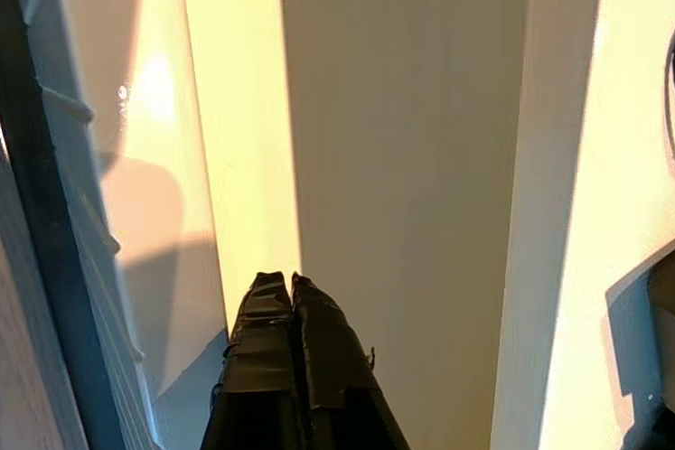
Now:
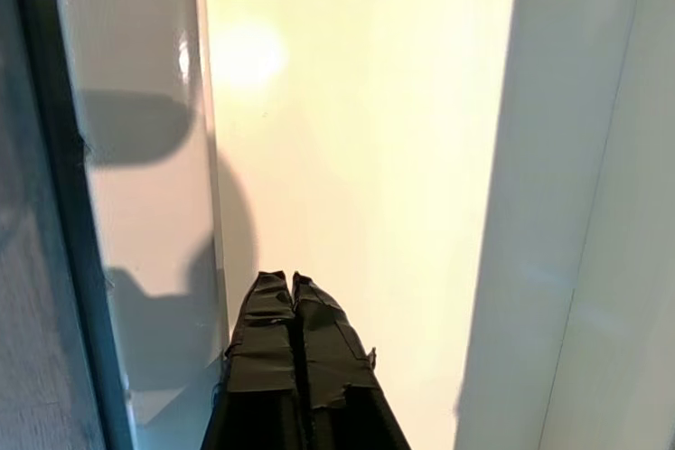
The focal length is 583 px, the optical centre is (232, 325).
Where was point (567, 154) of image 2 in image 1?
[369, 197]
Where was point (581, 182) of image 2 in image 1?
[387, 222]
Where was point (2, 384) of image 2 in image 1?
out of view
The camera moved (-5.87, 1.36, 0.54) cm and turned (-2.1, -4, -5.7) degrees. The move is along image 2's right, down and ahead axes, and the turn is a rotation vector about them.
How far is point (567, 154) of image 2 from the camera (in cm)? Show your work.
Match in image 1: (369, 197)
Lens distortion: small
With the camera's turn undone = (369, 197) rotated by (2.1, 4, 5.7) degrees = (428, 188)
Shift in x = 428 − 567 = -139 px
Pixels from centre = 428 − 232 = 196 px
Depth = (focal length × move right − pixels from centre × move ahead) ÷ shift = (583 × (-5.87) − 196 × 0.54) ÷ (-139) = (-3422.21 − 105.84) ÷ (-139) = -3528.05 ÷ (-139) = 25.4 cm
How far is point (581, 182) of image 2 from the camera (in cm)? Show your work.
Match in image 1: (387, 222)
Lens distortion: small
With the camera's turn undone = (387, 222) rotated by (2.1, 4, 5.7) degrees = (444, 216)
Shift in x = 444 − 581 = -137 px
Pixels from centre = 444 − 232 = 212 px
Depth = (focal length × move right − pixels from centre × move ahead) ÷ shift = (583 × (-5.87) − 212 × 0.54) ÷ (-137) = (-3422.21 − 114.48) ÷ (-137) = -3536.69 ÷ (-137) = 25.8 cm
